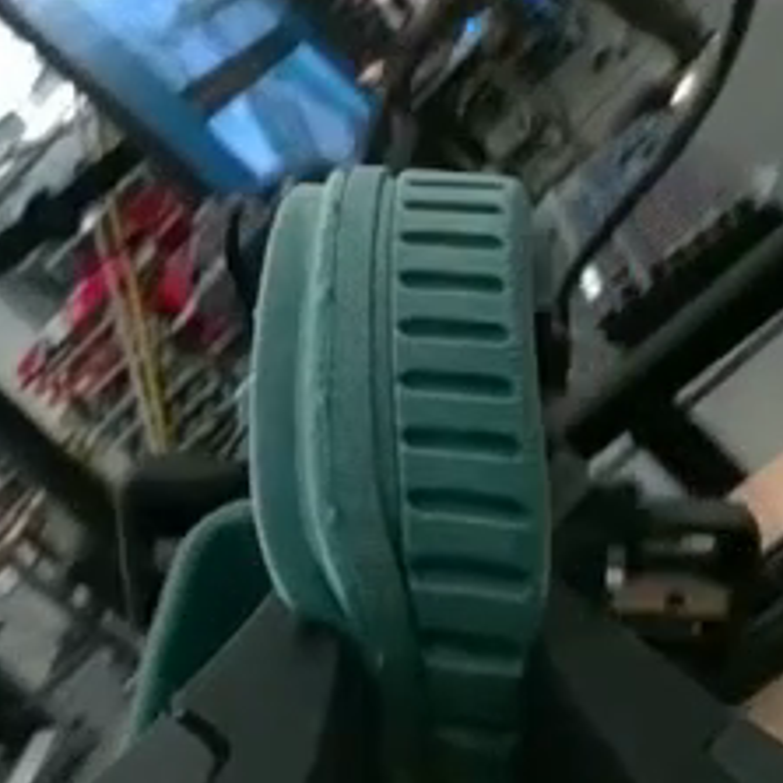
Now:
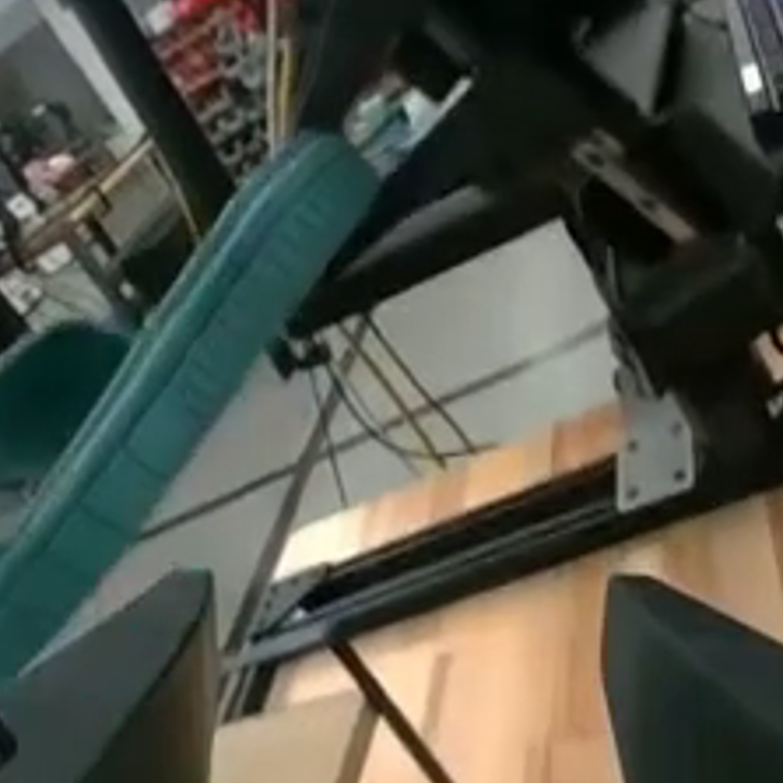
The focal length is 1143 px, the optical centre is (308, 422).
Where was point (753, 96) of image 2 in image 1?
[596, 301]
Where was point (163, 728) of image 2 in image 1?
on the gripper
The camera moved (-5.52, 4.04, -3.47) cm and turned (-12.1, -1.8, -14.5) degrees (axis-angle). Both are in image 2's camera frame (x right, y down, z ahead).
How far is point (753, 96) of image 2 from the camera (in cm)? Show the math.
In image 1: (596, 301)
Lens distortion: small
Without the rotation = (596, 301) rotated by (12.1, 1.8, 14.5) degrees = (700, 134)
Shift in x = 700 - 753 = -53 px
Pixels from centre = 700 - 308 = 392 px
Depth = (focal length * move right - pixels from centre * move ahead) / shift = (1143 * (-5.52) - 392 * (-3.47)) / (-53) = (-6309.36 - (-1360.24)) / (-53) = -4949.12 / (-53) = 93.4 cm
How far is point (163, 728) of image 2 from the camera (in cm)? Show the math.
In image 1: it moves with the camera, so can't triangulate
Depth ~ 8.1 cm
